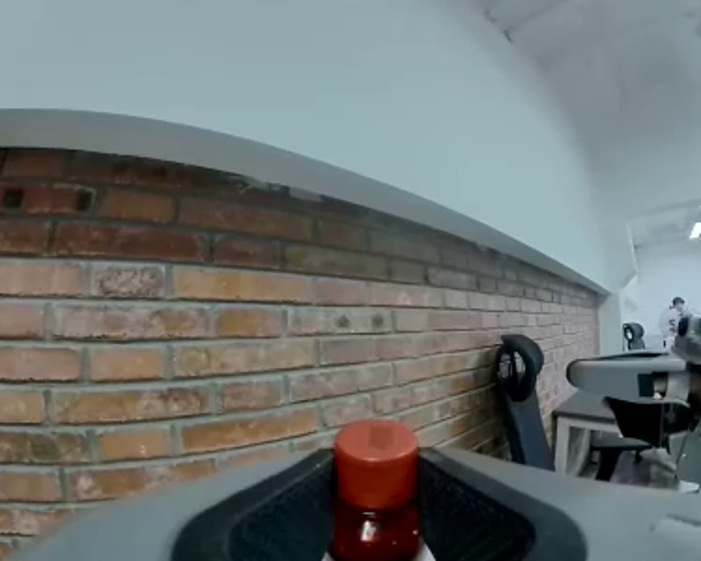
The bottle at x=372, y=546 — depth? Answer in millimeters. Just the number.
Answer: 84
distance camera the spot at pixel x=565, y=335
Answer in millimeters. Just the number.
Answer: 1297
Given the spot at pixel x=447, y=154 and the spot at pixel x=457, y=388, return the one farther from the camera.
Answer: spot at pixel x=457, y=388
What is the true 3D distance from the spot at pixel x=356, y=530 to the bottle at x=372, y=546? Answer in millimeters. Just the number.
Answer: 10
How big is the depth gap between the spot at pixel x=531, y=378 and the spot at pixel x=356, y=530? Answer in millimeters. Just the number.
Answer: 515
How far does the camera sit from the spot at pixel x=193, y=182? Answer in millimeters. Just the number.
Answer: 433
